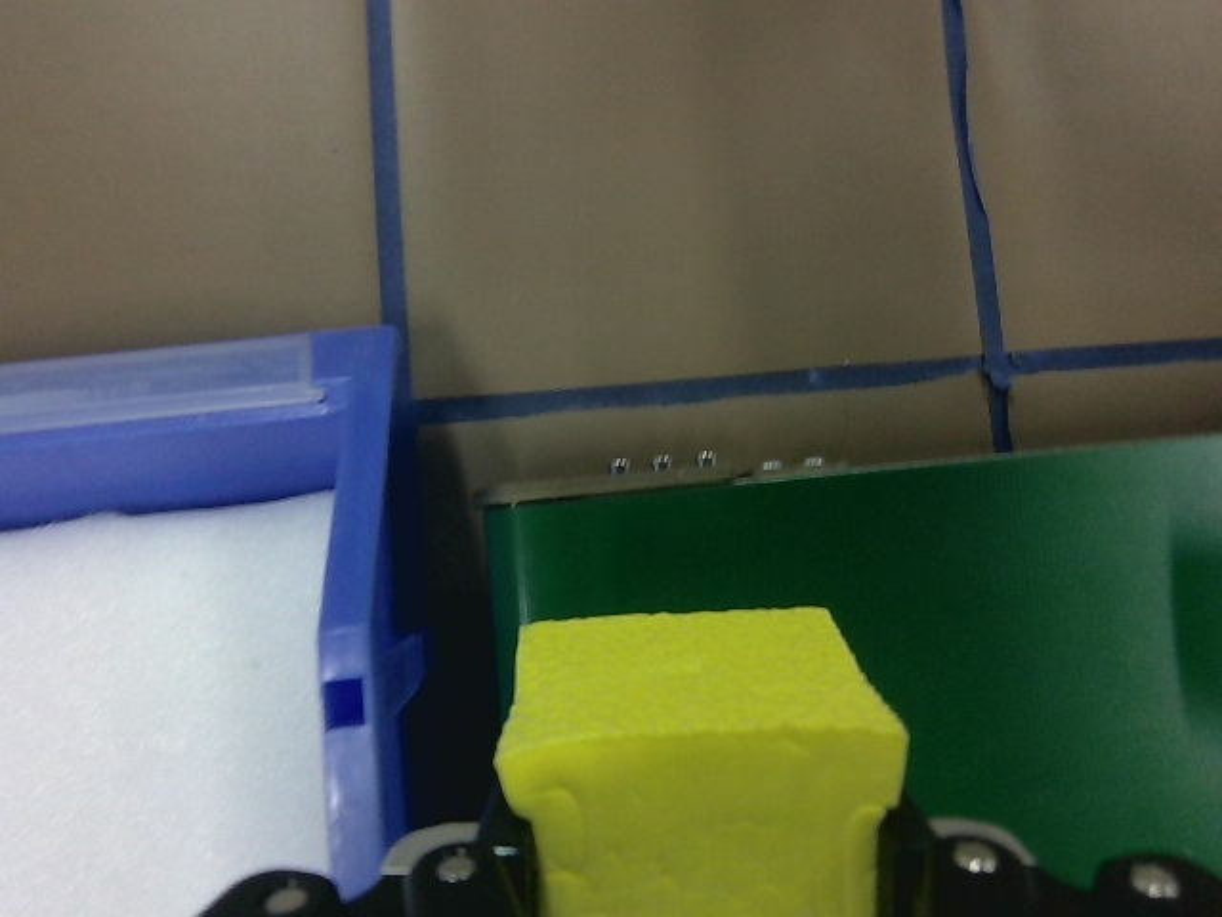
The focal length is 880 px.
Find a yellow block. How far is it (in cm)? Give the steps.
Pixel: (701, 755)
Edge pixels: (495, 762), (905, 762)
Span in pixels = 905 - 495 = 410 px
Actual span ~ 5.8 cm
Depth = focal length * actual span / span in pixels = 880 * 5.8 / 410 = 12.4 cm
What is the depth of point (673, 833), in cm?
12.6
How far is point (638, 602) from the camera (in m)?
0.263
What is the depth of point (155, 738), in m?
0.278
